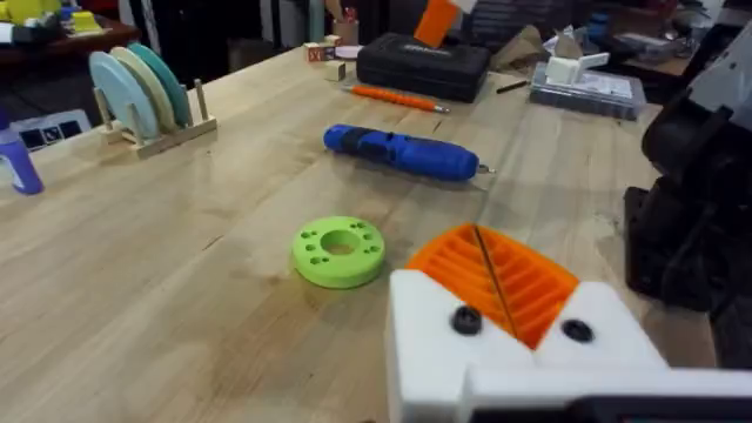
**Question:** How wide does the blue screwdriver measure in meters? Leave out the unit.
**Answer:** 0.043

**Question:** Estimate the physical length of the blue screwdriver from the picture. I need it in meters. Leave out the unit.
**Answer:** 0.233

